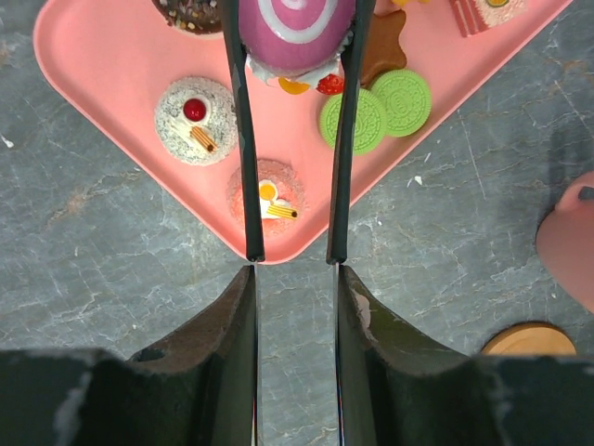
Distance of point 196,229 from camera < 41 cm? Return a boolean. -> true
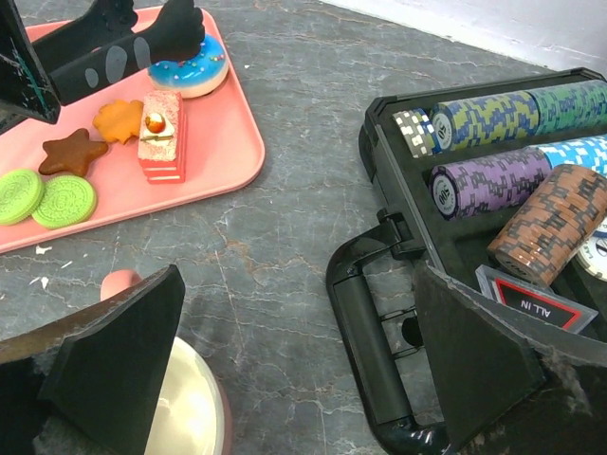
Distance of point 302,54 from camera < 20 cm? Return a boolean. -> false
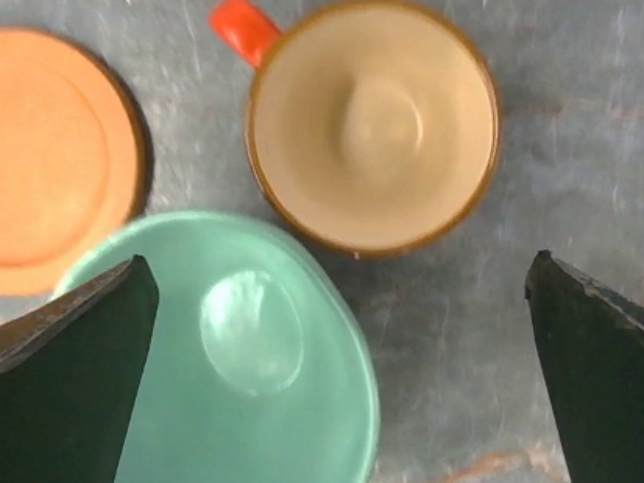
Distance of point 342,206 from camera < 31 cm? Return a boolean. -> true
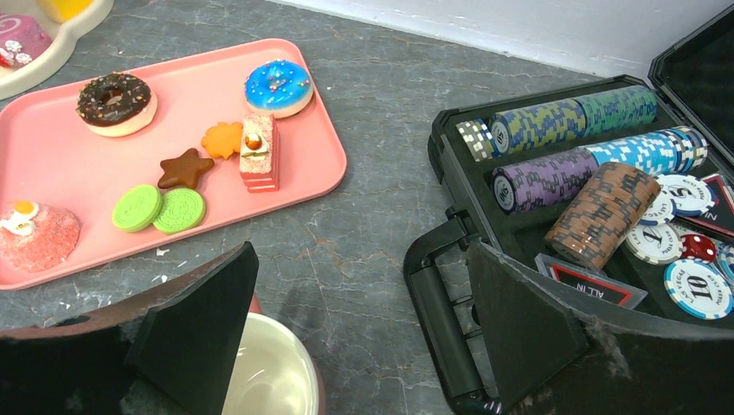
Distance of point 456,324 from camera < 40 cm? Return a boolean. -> true
